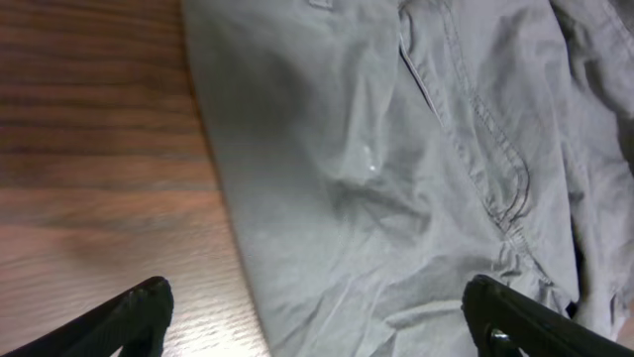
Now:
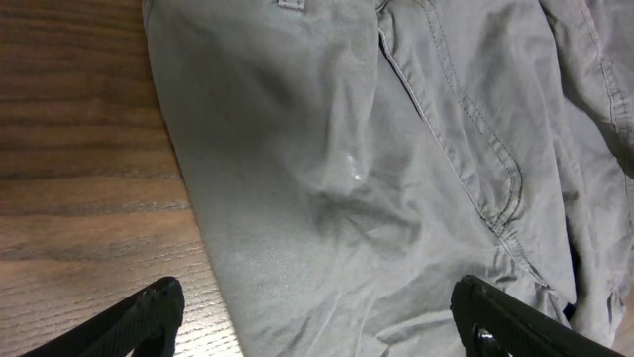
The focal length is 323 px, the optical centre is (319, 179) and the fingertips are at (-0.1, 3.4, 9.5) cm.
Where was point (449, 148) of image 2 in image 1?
[459, 145]
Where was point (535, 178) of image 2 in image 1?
[541, 177]
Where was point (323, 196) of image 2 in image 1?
[340, 184]
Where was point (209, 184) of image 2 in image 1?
[237, 168]
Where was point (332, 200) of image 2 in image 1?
[348, 188]
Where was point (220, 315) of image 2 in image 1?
[241, 291]
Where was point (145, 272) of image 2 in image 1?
[175, 246]
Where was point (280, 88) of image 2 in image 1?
[306, 82]
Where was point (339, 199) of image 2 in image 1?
[355, 187]
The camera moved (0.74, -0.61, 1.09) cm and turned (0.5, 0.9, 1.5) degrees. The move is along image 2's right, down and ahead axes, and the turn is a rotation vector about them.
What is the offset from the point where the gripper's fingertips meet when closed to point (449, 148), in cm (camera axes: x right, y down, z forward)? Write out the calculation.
Same point in image 1: (459, 145)
Lens distortion: small
Without the rotation = (459, 145) rotated by (-0.5, -0.9, -1.5) degrees = (452, 145)
Shift in x = 452 - 449 = 3 px, too small to triangulate
Depth ≈ 23.3 cm
Right of the camera = (x - centre x) · depth / focal length = (449 - 319) · 23.3 / 323 = 9.4 cm
Down from the camera = (y - centre y) · depth / focal length = (148 - 179) · 23.3 / 323 = -2.2 cm
Offset = (right, down, depth) - fingertips = (9.4, -2.2, 23.3) - (-0.1, 3.4, 9.5) = (9.5, -5.6, 13.8) cm
Between the fingers? no
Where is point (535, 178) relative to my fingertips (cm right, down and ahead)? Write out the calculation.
Same point in image 1: (541, 177)
Lens distortion: small
Without the rotation = (541, 177) rotated by (-0.5, -0.9, -1.5) degrees = (533, 174)
Shift in y = 174 - 178 = -4 px, too small to triangulate
Depth ≈ 27.0 cm
Right of the camera ≈ 18.3 cm
Down from the camera ≈ 0.0 cm
Offset = (right, down, depth) - fingertips = (18.3, 0.0, 27.0) - (-0.1, 3.4, 9.5) = (18.4, -3.4, 17.5) cm
Between the fingers? no
